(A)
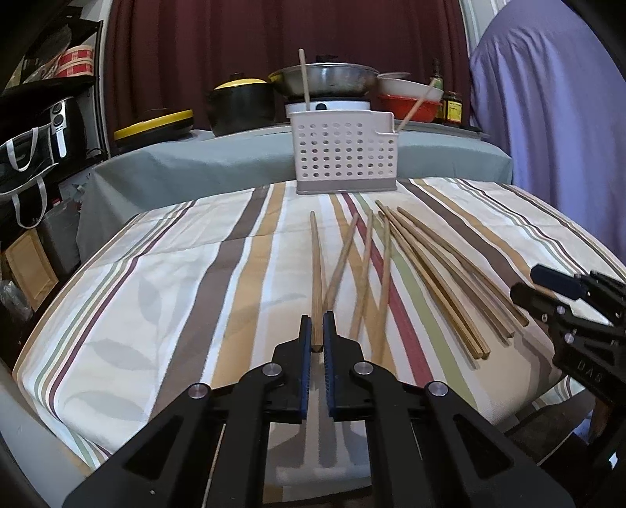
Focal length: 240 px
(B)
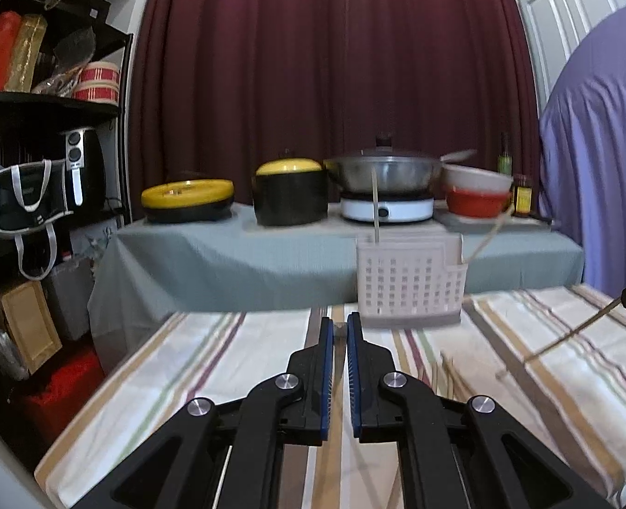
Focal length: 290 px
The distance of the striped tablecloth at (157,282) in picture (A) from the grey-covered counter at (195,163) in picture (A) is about 40.9 cm.
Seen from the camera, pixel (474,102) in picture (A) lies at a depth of 68.7 cm.
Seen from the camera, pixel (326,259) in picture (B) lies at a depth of 62.0 cm.
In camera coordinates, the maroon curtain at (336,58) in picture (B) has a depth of 92.2 cm.
